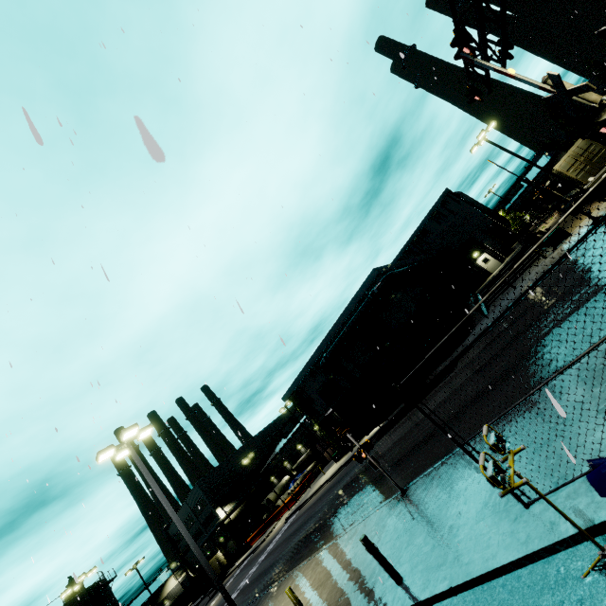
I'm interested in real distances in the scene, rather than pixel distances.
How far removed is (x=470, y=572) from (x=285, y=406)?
3812 cm

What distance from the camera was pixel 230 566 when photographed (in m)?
57.7

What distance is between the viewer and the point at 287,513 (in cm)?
4531

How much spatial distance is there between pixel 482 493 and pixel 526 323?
39.5 ft

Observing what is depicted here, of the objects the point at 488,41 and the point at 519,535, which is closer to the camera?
the point at 519,535

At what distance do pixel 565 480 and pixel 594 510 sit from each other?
0.94 meters

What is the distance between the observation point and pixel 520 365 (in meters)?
12.1

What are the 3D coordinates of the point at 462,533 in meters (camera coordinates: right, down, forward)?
(3.47, 5.01, 6.59)

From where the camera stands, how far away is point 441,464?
10391 millimetres

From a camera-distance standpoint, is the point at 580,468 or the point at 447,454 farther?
the point at 447,454

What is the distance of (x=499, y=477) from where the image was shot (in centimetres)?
407

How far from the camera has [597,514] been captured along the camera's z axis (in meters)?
4.35

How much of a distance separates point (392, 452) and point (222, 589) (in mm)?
11636

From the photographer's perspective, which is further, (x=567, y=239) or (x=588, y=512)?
(x=567, y=239)

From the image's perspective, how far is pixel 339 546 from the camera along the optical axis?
1287 centimetres

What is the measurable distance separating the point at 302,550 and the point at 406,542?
1475cm

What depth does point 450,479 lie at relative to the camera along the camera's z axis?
9.01 meters

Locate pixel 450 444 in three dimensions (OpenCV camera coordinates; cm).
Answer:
(582, 560, 1198)

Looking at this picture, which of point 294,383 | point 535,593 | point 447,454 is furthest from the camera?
point 294,383

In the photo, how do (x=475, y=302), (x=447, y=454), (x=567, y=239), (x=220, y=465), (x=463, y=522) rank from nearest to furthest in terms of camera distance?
(x=463, y=522)
(x=447, y=454)
(x=567, y=239)
(x=475, y=302)
(x=220, y=465)

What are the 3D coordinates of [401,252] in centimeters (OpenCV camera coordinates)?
(1894, -970, 5800)

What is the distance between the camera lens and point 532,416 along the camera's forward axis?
7.83 meters

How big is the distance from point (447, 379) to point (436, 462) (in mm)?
12731
